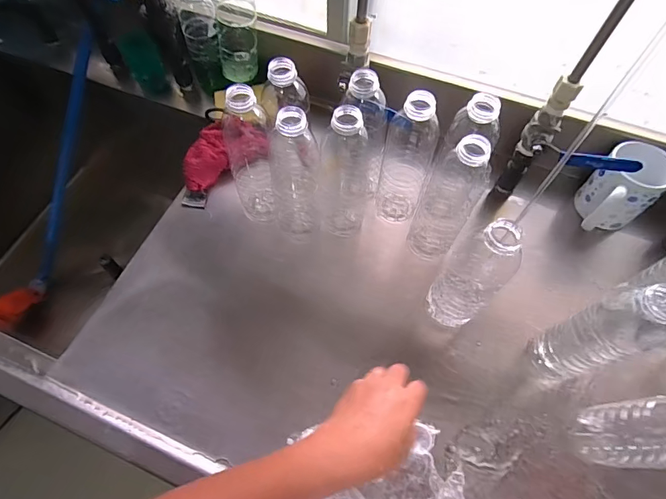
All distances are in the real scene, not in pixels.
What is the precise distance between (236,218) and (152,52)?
0.341 m

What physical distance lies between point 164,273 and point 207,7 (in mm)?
412

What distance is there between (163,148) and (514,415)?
90.8 cm

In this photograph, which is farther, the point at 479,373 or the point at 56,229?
the point at 56,229

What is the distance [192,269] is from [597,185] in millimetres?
567

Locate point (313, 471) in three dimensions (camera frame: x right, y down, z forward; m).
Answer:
(-0.016, 0.176, 0.329)

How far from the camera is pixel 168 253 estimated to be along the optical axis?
57.0 centimetres

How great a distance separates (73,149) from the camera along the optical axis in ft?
2.677

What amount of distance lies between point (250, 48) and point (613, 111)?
0.567m

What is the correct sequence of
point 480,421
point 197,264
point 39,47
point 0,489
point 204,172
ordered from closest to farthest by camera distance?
point 480,421
point 197,264
point 204,172
point 39,47
point 0,489

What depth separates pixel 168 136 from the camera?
98.6 cm

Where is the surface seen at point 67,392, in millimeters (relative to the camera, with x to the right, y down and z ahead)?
(-324, 174, 500)

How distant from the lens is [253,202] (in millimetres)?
620

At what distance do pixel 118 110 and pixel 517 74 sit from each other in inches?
30.83

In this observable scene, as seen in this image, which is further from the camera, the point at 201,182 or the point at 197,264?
the point at 201,182

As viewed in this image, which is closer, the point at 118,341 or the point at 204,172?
the point at 118,341

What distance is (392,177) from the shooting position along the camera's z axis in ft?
1.888

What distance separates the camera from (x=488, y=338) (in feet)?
1.747

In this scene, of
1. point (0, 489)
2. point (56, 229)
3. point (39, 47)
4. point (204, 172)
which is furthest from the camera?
point (0, 489)

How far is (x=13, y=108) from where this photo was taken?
0.953 metres

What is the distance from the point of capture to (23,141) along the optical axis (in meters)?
1.009

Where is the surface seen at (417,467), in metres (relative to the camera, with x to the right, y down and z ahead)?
(0.094, 0.241, 0.460)

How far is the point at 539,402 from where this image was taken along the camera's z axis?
50.1cm
